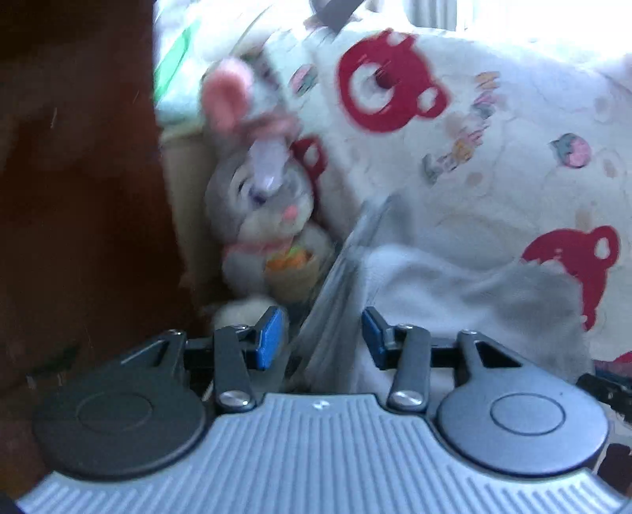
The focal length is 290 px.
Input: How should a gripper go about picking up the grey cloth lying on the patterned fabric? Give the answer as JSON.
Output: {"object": "grey cloth", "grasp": "pinch a raised fold", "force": "gentle", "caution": "avoid catching the patterned fabric underneath"}
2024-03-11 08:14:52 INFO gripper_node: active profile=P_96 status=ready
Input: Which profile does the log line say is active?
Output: The active profile is P_96.
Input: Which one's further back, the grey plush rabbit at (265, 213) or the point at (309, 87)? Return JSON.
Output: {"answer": "point at (309, 87)"}
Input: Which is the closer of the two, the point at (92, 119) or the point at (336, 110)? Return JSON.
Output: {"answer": "point at (92, 119)"}
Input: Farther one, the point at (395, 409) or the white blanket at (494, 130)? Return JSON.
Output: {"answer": "white blanket at (494, 130)"}
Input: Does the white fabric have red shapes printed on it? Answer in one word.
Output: Yes
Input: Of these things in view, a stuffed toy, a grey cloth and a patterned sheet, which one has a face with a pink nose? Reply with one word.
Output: Toy
